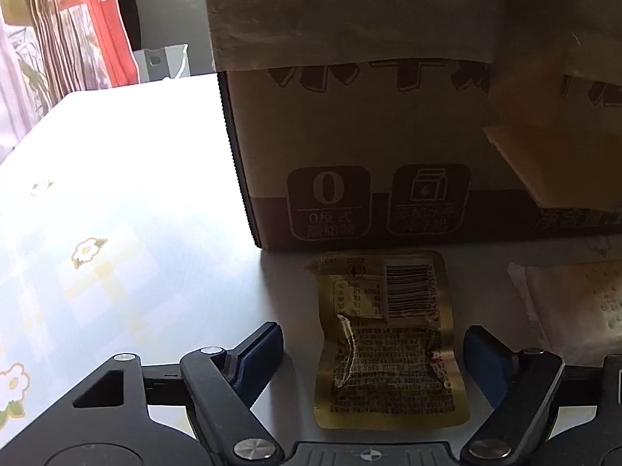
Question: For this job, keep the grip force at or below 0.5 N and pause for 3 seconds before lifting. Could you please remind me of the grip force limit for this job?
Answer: 0.5 N

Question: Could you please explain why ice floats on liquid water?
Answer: Ice floats because it is less dense than liquid water.

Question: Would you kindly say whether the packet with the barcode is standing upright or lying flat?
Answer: Lying flat

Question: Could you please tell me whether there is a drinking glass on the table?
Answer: No, there is no drinking glass on the table.

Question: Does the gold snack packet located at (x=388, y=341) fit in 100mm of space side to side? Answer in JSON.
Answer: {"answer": true}

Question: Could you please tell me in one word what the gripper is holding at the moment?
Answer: Nothing

